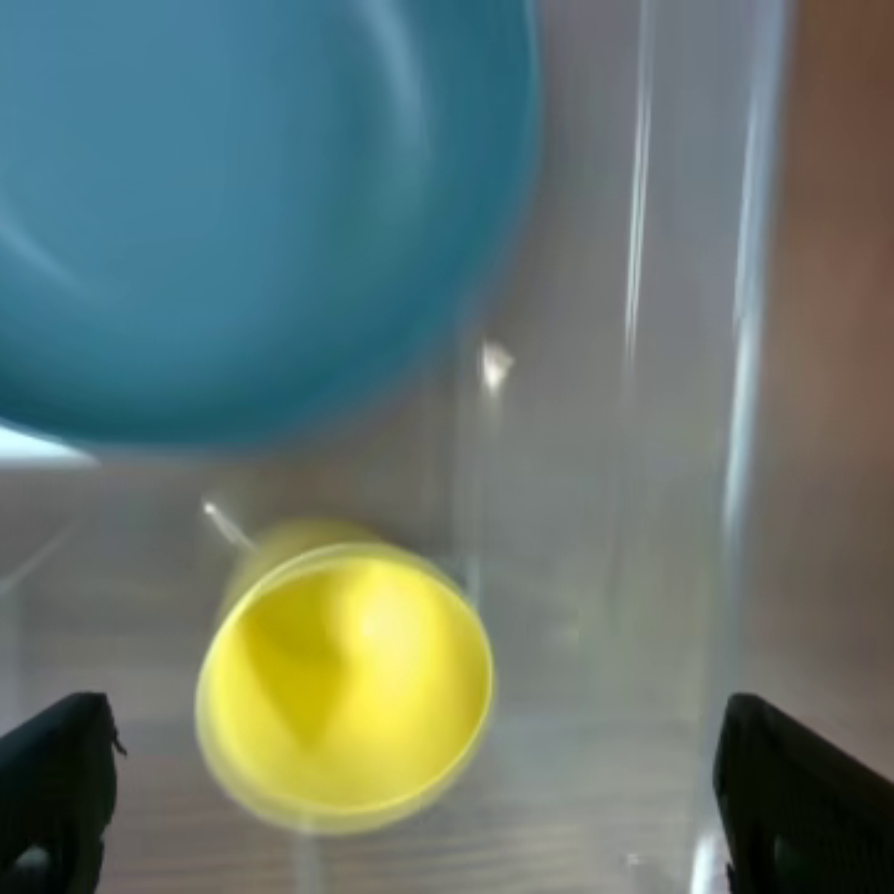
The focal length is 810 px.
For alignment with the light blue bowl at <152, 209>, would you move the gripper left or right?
left
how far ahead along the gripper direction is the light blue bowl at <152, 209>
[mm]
163
